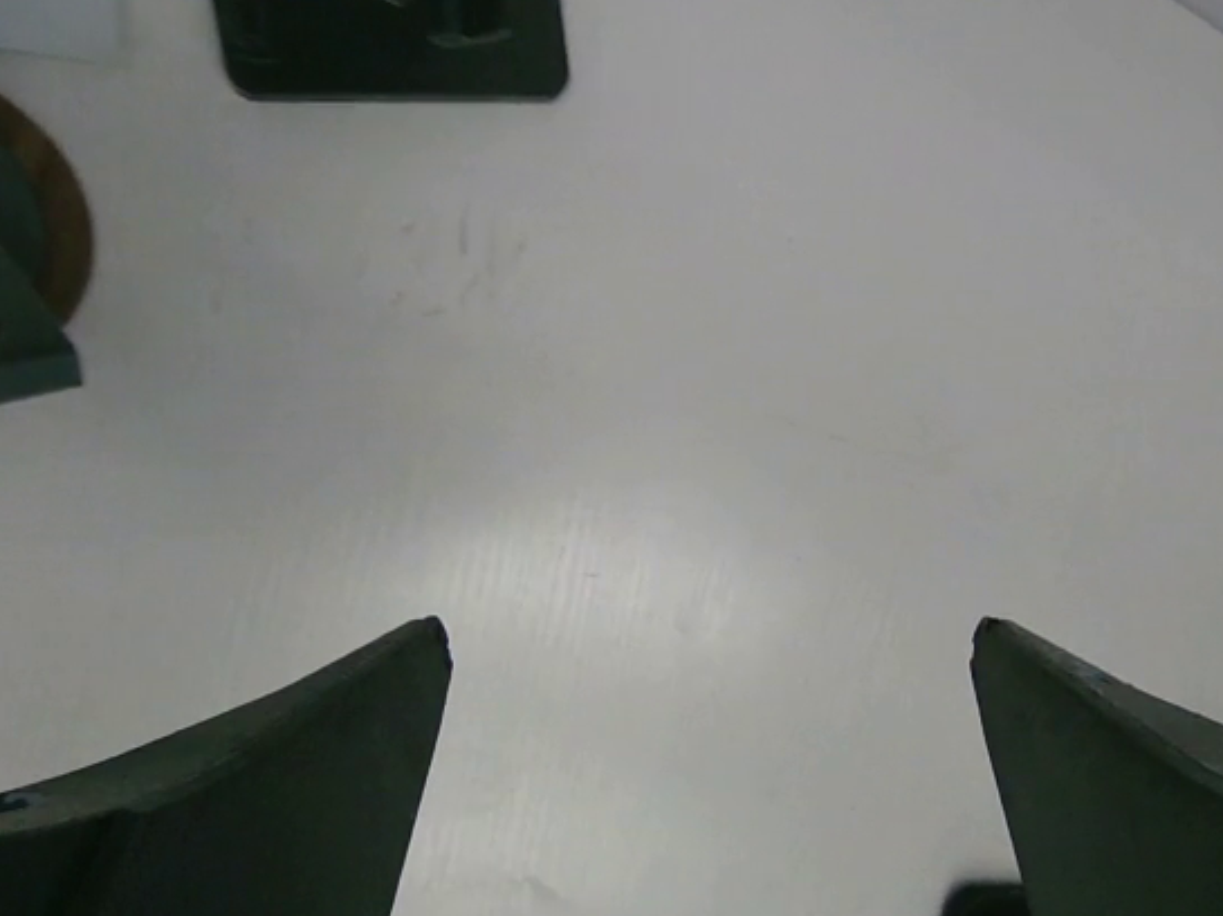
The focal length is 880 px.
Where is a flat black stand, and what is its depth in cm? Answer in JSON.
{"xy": [389, 34], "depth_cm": 29.9}
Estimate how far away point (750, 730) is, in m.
0.396
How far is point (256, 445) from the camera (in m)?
0.306
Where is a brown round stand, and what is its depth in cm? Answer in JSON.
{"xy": [30, 209], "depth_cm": 26.8}
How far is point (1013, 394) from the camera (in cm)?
42.6
